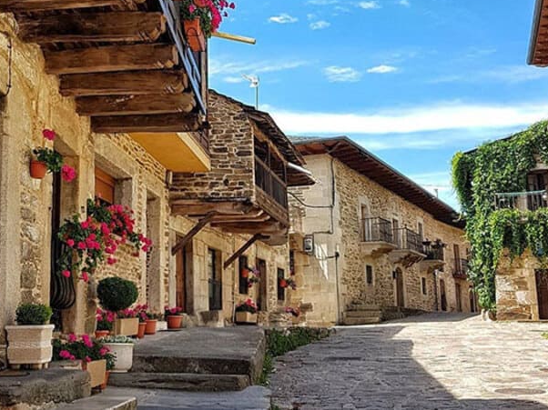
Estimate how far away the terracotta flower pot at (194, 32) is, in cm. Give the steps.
Edge pixels: (191, 19), (199, 52)
Physical span ≈ 32.0 cm
Span in pixels = √((199 − 191)² + (52 − 19)²) = 34 px
Focal length ≈ 750 px
Distance = focal length × physical span / span in pixels = 750 × 32.0 / 34 = 705.9 cm
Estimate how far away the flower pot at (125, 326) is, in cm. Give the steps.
Edge pixels: (114, 326), (138, 326)
Physical span ≈ 30.8 cm
Span in pixels = 138 − 114 = 24 px
Distance = focal length × physical span / span in pixels = 750 × 30.8 / 24 = 962.5 cm
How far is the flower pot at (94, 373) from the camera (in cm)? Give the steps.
Edge pixels: (95, 360), (95, 387)
Physical span ≈ 24.1 cm
Span in pixels = 387 − 360 = 27 px
Distance = focal length × physical span / span in pixels = 750 × 24.1 / 27 = 669.4 cm
